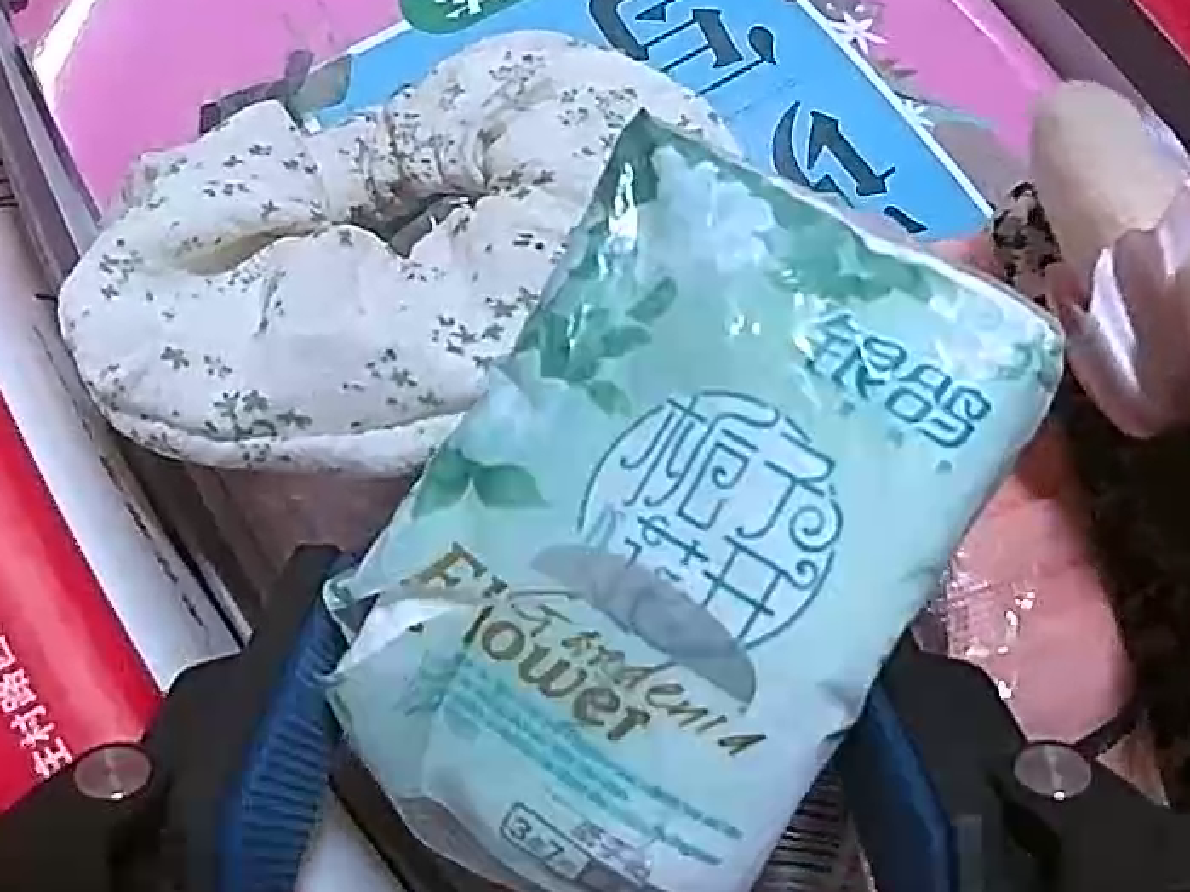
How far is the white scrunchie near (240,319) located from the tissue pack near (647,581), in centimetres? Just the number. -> 6.5
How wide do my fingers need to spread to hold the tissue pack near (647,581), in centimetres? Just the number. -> 4.7
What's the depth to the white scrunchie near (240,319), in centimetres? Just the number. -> 12.8
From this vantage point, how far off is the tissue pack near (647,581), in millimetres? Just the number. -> 93
